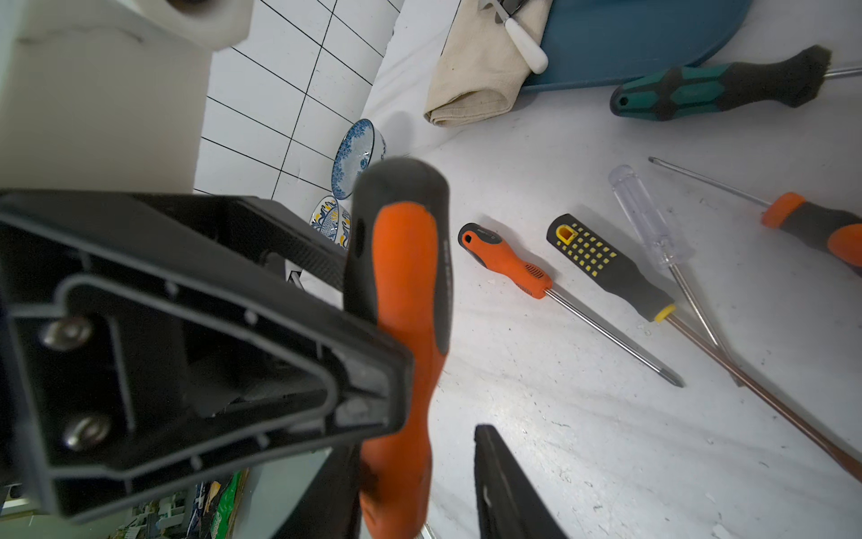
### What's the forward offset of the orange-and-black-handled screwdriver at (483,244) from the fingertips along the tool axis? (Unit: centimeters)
20.0 cm.

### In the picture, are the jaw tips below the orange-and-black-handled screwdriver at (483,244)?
Yes.

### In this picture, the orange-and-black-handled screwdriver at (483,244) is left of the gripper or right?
Right.

